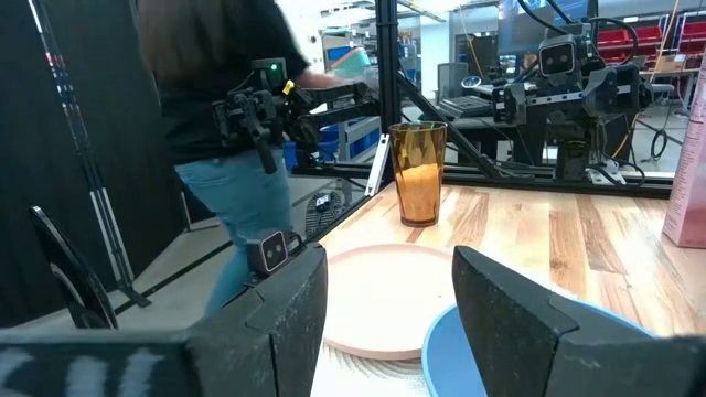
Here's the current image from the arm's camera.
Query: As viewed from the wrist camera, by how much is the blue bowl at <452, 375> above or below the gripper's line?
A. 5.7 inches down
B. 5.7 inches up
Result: A
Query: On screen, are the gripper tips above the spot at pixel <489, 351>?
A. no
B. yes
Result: B
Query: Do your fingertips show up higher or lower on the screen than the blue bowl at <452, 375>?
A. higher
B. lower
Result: A
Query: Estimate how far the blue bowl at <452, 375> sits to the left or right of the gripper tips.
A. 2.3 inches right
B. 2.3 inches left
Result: A
